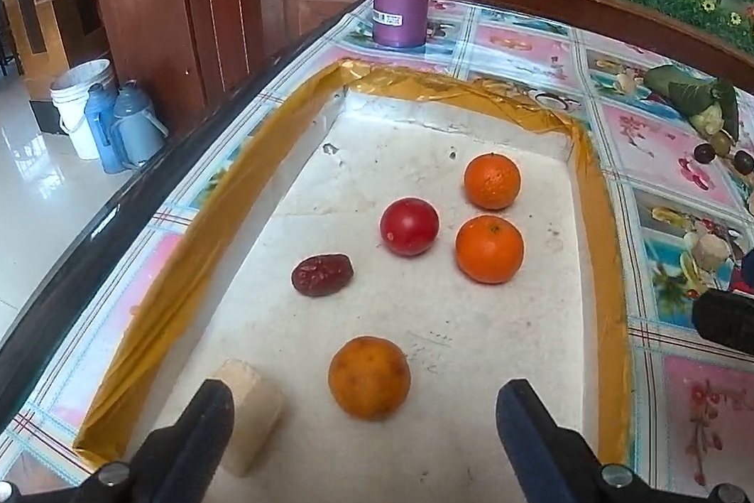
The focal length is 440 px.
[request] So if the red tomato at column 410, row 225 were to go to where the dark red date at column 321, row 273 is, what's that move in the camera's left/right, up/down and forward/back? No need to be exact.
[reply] 4 centimeters left; 2 centimeters down; 1 centimeter back
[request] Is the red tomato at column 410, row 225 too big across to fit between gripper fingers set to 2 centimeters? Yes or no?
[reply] yes
